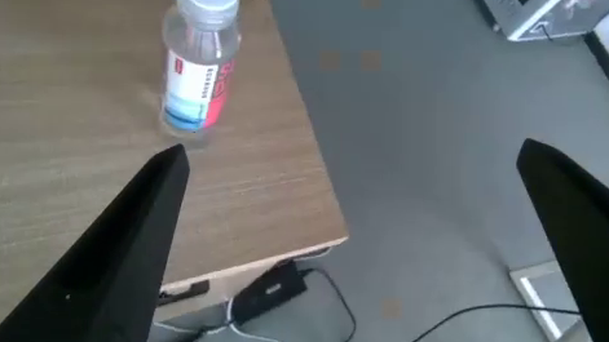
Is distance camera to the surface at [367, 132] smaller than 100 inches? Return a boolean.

True

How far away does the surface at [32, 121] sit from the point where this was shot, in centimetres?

About 40.0 centimetres.

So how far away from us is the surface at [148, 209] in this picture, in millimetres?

About 95 millimetres.

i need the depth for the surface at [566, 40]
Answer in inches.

About 84.7 inches.

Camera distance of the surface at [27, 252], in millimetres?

About 359 millimetres.

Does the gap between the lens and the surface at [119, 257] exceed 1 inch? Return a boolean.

True

